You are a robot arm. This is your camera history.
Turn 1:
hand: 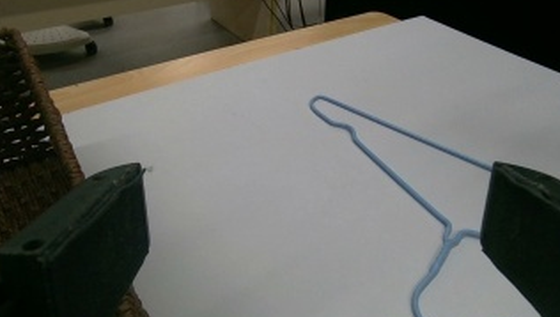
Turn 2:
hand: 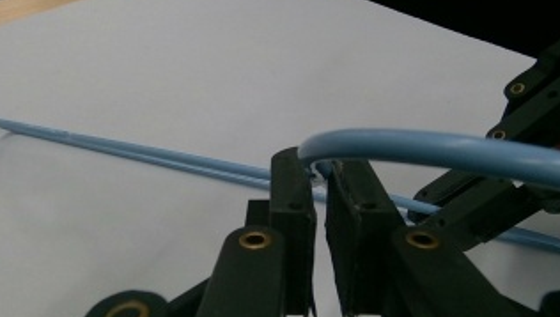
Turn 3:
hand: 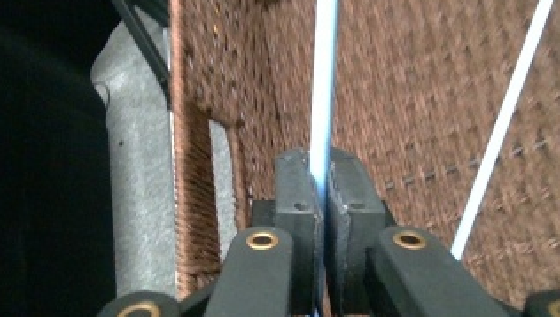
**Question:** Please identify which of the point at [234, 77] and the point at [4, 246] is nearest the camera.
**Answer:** The point at [234, 77]

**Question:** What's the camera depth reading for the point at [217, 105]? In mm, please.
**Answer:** 212 millimetres

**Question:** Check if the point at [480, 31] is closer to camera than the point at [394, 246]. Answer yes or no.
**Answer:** No

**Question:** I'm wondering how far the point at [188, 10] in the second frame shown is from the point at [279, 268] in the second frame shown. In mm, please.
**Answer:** 384 millimetres

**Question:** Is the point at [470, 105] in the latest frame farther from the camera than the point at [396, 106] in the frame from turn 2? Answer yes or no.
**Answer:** No

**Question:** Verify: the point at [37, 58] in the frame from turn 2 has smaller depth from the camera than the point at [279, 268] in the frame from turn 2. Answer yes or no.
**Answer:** No

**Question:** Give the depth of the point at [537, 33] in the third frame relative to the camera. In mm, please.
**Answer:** 227 millimetres

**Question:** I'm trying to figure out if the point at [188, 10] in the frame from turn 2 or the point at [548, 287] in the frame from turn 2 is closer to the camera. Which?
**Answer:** The point at [548, 287] in the frame from turn 2

